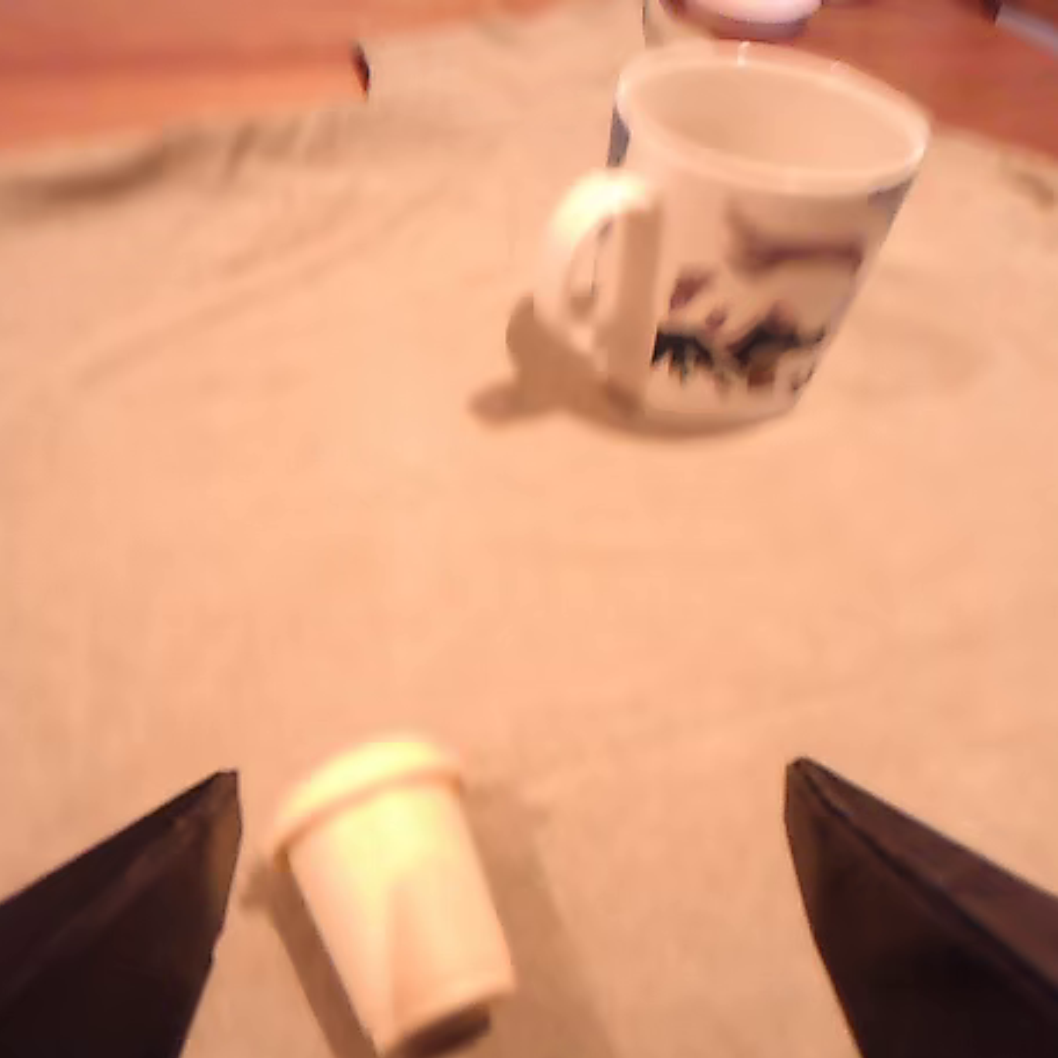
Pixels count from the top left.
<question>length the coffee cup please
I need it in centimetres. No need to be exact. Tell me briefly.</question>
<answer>Estimated 11cm.</answer>
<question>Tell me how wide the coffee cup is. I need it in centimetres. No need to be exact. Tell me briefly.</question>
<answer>8cm wide.</answer>
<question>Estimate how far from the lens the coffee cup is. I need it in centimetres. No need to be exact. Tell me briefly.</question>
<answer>Roughly 26cm.</answer>
